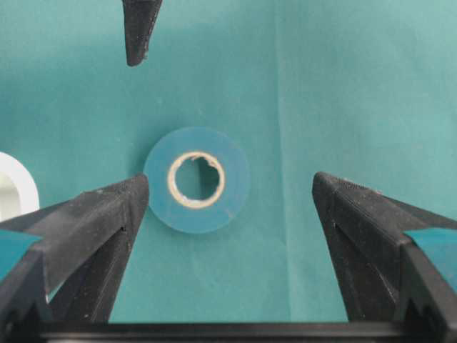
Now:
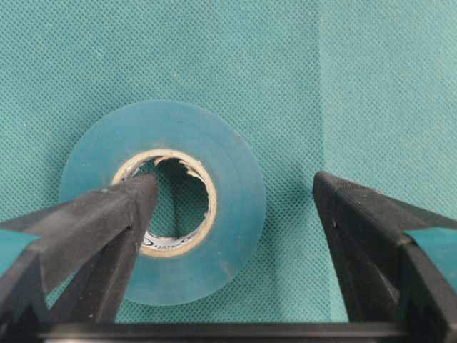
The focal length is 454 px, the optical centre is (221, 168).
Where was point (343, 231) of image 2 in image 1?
on the gripper
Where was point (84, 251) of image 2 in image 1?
on the gripper
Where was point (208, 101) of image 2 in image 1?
[217, 125]
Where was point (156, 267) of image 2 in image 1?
[193, 211]
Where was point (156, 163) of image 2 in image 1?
[192, 160]
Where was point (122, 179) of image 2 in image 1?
[175, 166]
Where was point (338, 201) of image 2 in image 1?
on the gripper
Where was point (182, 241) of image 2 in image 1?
[206, 198]
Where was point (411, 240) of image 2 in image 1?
on the gripper
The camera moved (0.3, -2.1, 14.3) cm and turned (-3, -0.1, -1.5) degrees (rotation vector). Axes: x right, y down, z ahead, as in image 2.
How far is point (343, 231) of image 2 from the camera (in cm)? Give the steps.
Same point in image 1: it moves with the camera, so can't triangulate
Estimated depth ≈ 13.2 cm
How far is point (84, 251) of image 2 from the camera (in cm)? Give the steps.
Same point in image 1: it moves with the camera, so can't triangulate
Estimated depth ≈ 10.8 cm
